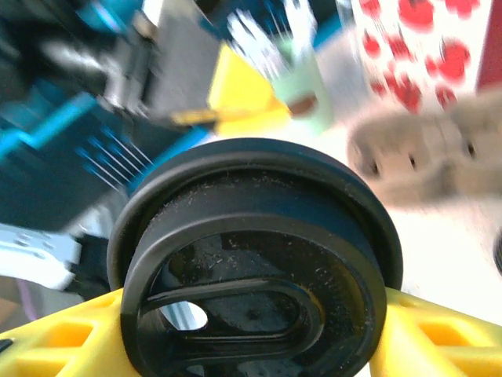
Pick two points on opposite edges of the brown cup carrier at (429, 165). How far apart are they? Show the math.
True size ≈ 10.1 cm
Edges: (423, 115), (434, 197)
Apparent size = sqrt((434 - 423)^2 + (197 - 115)^2) = 83 px
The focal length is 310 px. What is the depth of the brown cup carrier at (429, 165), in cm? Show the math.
Distance from the camera = focal length * true size / apparent size = 310 * 10.1 / 83 = 37.7 cm
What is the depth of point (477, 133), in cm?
37.2
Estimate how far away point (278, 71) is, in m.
0.463
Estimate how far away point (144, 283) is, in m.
0.071
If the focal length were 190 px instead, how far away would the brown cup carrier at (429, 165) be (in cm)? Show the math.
Distance from the camera = focal length * true size / apparent size = 190 * 10.1 / 83 = 23.1 cm
